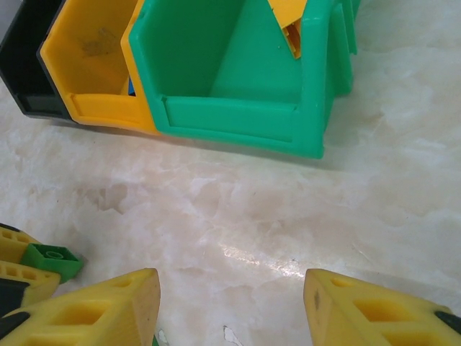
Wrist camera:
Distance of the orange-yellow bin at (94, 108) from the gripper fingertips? approx 8.4 in
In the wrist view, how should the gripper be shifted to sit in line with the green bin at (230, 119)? Move 0.0 in to the left and 1.2 in up.
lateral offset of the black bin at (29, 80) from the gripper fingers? Roughly 9.3 in to the left.
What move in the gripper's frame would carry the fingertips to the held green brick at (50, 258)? Using the gripper's own axes, the move from the fingertips to the held green brick at (50, 258) is 5.8 in to the left, 3.4 in down and 4.3 in forward.
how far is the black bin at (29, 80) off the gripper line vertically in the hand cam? Shift 1.2 in up to line up.
